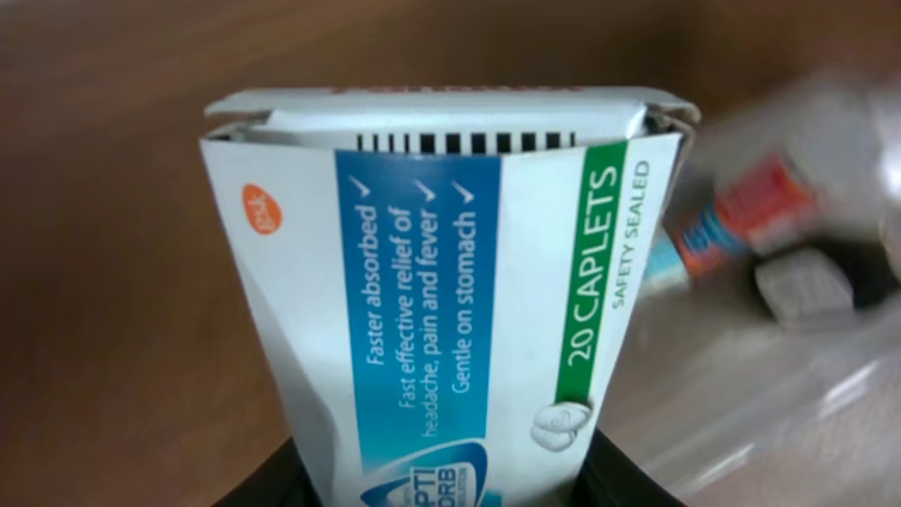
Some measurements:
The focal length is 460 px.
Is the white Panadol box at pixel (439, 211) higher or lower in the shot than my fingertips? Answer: Higher.
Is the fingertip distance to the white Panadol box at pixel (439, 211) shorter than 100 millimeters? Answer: Yes.
